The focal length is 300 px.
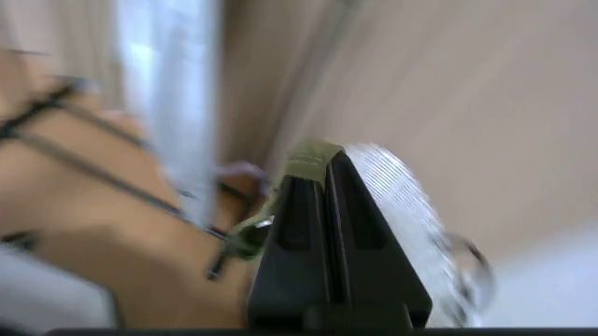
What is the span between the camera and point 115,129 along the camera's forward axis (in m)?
0.966

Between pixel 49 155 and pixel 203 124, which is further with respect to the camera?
pixel 49 155

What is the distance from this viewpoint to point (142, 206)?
2.859ft

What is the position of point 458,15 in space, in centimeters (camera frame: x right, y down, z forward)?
(31.3, -29.9, 57.7)

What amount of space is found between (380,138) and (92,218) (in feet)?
2.653

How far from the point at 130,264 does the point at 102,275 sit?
6.5cm

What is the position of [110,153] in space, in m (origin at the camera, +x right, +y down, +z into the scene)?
(-0.572, -0.049, 0.922)

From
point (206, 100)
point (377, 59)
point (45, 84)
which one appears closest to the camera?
point (206, 100)

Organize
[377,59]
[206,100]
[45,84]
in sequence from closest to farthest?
[206,100] → [377,59] → [45,84]

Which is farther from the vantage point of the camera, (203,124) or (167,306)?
(167,306)

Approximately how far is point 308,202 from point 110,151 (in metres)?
1.007

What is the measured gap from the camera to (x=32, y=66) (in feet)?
3.210

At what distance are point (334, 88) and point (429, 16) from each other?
0.848 ft

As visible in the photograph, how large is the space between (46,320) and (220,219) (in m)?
0.506

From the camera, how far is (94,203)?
0.833 m

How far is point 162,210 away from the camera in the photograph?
2.904 ft

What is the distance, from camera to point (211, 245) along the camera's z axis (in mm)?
886

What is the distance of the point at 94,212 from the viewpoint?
82.2cm

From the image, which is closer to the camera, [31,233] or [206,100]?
[206,100]

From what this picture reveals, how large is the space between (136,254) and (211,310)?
250mm

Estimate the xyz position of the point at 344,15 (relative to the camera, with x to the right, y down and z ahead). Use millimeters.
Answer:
(100, -323, 628)

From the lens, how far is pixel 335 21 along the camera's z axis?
64.0 cm

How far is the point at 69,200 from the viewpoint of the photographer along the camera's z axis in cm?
81.5
